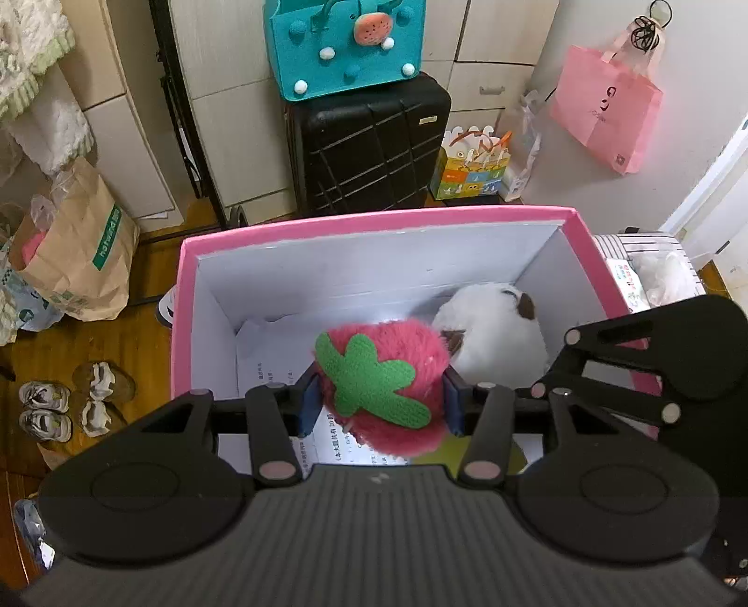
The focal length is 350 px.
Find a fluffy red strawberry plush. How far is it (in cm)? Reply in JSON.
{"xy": [378, 382], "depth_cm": 13.1}
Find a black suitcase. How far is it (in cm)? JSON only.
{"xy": [369, 144], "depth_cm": 68.7}
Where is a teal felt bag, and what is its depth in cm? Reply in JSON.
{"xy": [346, 42], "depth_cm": 51.2}
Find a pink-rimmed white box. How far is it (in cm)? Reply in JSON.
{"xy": [374, 216], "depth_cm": 15.3}
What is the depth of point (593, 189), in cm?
89.4
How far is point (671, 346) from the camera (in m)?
0.094
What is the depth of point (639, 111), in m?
0.576
